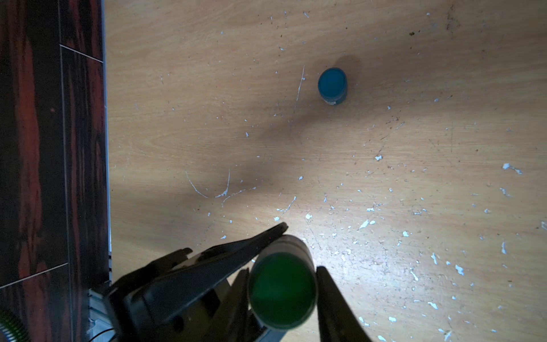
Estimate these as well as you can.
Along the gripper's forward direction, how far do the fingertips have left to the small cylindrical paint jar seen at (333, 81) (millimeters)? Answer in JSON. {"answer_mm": 177}
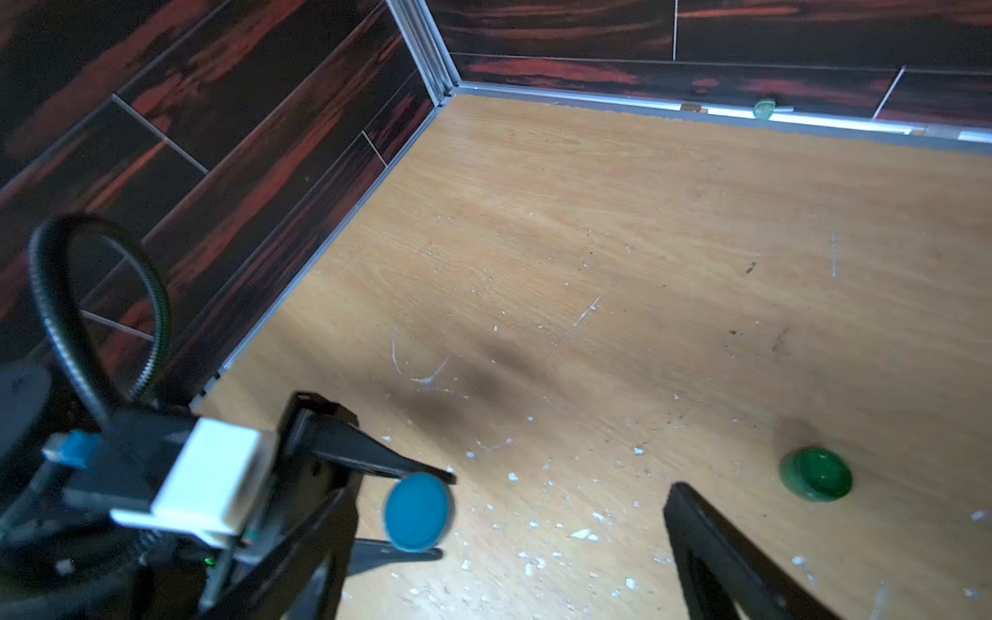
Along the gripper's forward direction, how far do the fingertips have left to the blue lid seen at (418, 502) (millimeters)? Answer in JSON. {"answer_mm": 48}
